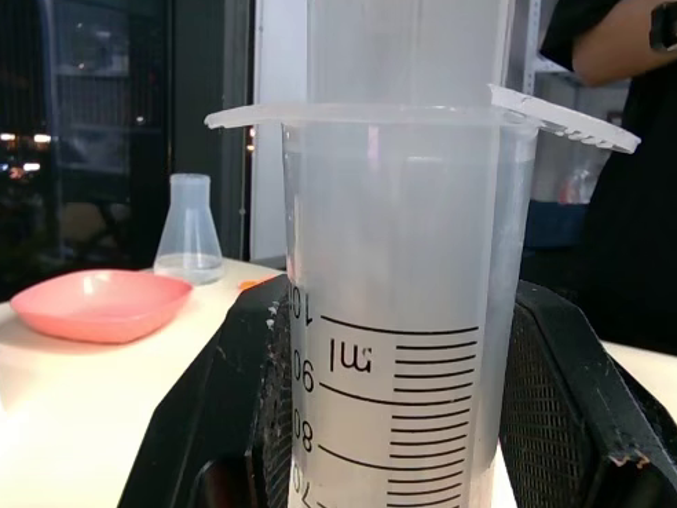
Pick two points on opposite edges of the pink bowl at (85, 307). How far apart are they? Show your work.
Real size ≈ 16.0 cm
Opposite edges: (13, 307), (180, 307)
Size in the image = 180 - 13 = 167 px
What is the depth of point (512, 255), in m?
0.079
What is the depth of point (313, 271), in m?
0.079
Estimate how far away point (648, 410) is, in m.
0.063
